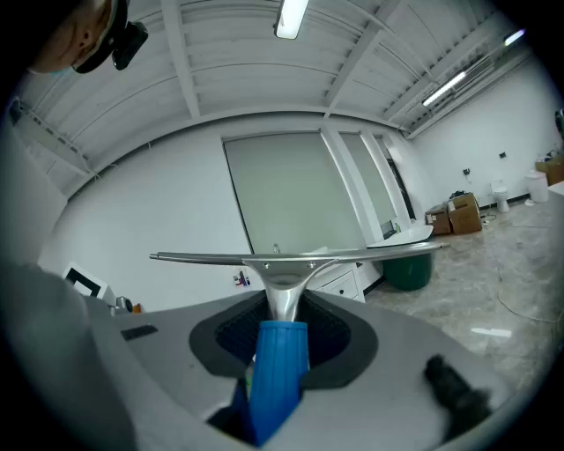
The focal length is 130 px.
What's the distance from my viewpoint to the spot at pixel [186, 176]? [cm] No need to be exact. 123 cm
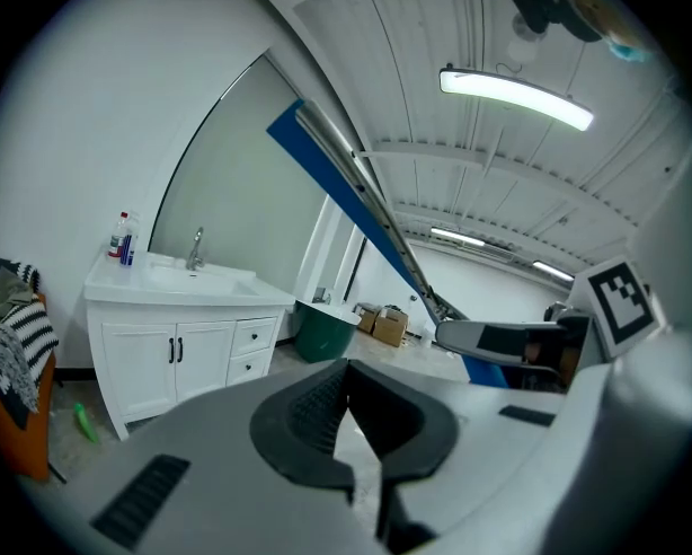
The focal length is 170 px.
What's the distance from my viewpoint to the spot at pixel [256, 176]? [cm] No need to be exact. 122 cm
